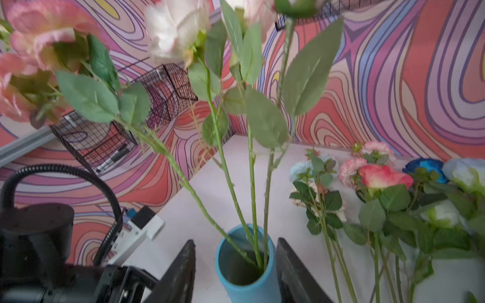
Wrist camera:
**Relative to my fingertips, how far to the side is the pink rose at (379, 177) in cm? No need to be exact.**
Maybe 31 centimetres to the right.

**What would it take, sideways and vertically, for the arm to point at the blue vase in cm? No need to be exact.**
The offset is 2 centimetres to the right and 10 centimetres down.

**Tell me whether the jaws would still fall short of the blue vase once pushed 2 centimetres along their axis.**
Yes.

**Along the hand's own axes, what displacement gets it to the stem at (290, 21) in cm? No need to be exact.**
Looks like 4 centimetres to the right, 11 centimetres up and 9 centimetres forward.

